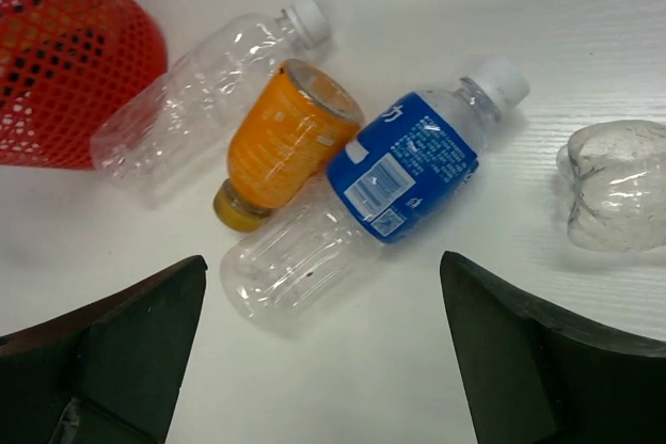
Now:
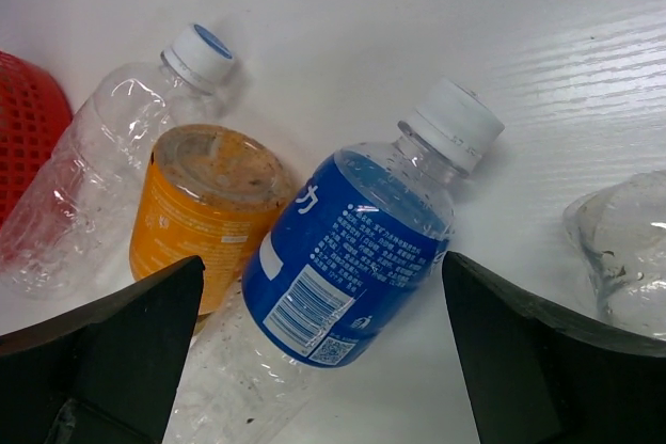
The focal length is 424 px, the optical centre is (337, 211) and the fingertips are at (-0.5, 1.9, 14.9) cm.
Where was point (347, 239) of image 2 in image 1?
[420, 138]
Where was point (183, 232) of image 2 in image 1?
[292, 126]
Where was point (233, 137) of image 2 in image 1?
[325, 78]
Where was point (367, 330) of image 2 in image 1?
[415, 211]
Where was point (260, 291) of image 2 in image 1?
[345, 173]
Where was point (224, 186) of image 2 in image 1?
[326, 101]
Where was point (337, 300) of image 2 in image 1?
[404, 180]
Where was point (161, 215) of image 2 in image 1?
[279, 111]
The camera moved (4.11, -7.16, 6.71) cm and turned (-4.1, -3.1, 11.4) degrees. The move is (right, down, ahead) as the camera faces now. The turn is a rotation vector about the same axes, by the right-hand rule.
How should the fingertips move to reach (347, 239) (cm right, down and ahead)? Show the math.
In image 1: (420, 138)
Lens distortion: small
Corrected for the turn = (420, 138) rotated by (4.1, 3.1, -11.4) degrees = (426, 88)
Shift in y = 88 - 239 = -151 px
Pixels from centre = 88 - 211 = -123 px
Depth = (focal length · move down - pixels from centre · move ahead) / shift = (424 · (-7.16) - (-123) · 6.71) / (-151) = (-3035.84 - (-825.33)) / (-151) = -2210.51 / (-151) = 14.6 cm
Right of the camera = (x - centre x) · depth / focal length = (347 - 337) · 14.6 / 424 = 0.3 cm
Down from the camera = (y - centre y) · depth / focal length = (239 - 211) · 14.6 / 424 = 1.0 cm
Offset = (right, down, depth) - fingertips = (0.3, 1.0, 14.6) - (-0.5, 1.9, 14.9) = (0.8, -0.9, -0.3) cm
Would closing now pinch that exact spot? maybe
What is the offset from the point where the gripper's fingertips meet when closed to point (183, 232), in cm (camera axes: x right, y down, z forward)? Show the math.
In image 1: (292, 126)
Lens distortion: small
Corrected for the turn = (292, 126) rotated by (4.1, 3.1, -11.4) degrees = (295, 103)
Shift in y = 103 - 232 = -129 px
Pixels from centre = 103 - 211 = -108 px
Depth = (focal length · move down - pixels from centre · move ahead) / shift = (424 · (-7.16) - (-108) · 6.71) / (-129) = (-3035.84 - (-724.68)) / (-129) = -2311.16 / (-129) = 17.9 cm
Right of the camera = (x - centre x) · depth / focal length = (183 - 337) · 17.9 / 424 = -6.5 cm
Down from the camera = (y - centre y) · depth / focal length = (232 - 211) · 17.9 / 424 = 0.9 cm
Offset = (right, down, depth) - fingertips = (-6.5, 0.9, 17.9) - (-0.5, 1.9, 14.9) = (-6.0, -1.0, 3.0) cm
Would closing now pinch that exact spot? no
